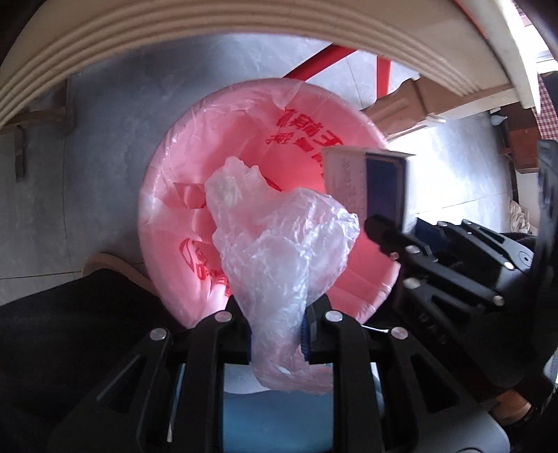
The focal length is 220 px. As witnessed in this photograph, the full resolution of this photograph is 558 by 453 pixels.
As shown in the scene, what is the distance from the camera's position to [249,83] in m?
0.154

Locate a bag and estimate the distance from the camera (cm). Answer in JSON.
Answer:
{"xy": [279, 251], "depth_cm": 8.2}

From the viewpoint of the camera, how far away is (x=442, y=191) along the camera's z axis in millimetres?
648

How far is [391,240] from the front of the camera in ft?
0.405

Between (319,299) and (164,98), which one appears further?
(164,98)

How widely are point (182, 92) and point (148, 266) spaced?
426 millimetres

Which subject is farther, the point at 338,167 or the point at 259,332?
the point at 338,167

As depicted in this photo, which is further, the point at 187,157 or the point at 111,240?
the point at 111,240

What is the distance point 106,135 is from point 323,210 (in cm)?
50.5

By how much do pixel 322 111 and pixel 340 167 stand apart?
3.23 inches

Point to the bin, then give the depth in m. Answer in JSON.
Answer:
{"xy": [167, 195], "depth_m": 0.156}

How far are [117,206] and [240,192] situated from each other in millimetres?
386

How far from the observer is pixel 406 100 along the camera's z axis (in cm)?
23.8

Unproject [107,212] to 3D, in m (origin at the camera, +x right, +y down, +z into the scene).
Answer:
(-0.360, -0.026, 0.343)

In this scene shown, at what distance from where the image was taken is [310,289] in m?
0.086

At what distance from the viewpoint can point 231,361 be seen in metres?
0.065

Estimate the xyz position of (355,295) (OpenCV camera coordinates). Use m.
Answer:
(0.084, 0.078, 0.215)

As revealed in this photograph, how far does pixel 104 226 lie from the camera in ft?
1.120

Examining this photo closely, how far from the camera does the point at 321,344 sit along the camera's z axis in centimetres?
6.7
